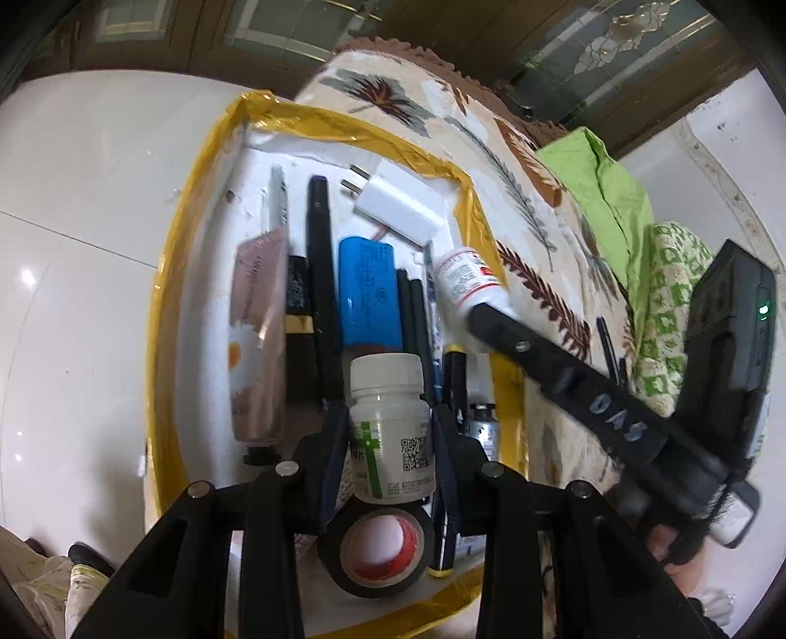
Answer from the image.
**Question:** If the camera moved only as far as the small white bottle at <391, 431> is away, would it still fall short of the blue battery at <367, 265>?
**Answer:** yes

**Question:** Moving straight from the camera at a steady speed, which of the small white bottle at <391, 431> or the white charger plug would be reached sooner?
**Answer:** the small white bottle

